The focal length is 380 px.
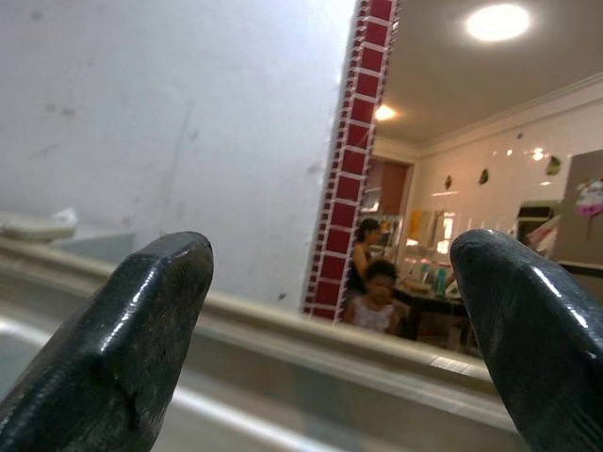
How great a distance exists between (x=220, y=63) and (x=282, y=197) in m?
0.332

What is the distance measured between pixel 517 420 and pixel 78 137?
0.975 m

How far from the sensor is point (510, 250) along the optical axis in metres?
0.080

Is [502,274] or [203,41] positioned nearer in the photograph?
[502,274]

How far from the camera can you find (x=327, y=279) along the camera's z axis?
31.01 inches

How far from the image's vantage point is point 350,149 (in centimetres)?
82.1

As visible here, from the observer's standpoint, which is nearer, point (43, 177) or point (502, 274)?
point (502, 274)

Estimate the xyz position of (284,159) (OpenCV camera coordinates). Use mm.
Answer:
(-37, -137, 849)

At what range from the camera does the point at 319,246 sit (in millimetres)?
805

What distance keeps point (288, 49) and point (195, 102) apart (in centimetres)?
23.9

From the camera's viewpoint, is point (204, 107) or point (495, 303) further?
point (204, 107)

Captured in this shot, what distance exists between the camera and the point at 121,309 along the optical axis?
0.062m

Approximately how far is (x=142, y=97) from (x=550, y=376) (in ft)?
3.053

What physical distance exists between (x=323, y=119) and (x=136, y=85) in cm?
42.7

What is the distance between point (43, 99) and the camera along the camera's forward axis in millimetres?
841

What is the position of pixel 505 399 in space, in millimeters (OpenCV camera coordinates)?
(43, 37, 79)

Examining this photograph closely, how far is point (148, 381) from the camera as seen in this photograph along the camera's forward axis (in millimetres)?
66

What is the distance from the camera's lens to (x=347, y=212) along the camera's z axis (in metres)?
0.807

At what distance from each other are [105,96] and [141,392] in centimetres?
93.6

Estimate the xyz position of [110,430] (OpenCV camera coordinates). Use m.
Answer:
(-0.029, 0.033, 0.059)

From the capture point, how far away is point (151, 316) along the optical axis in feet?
0.212
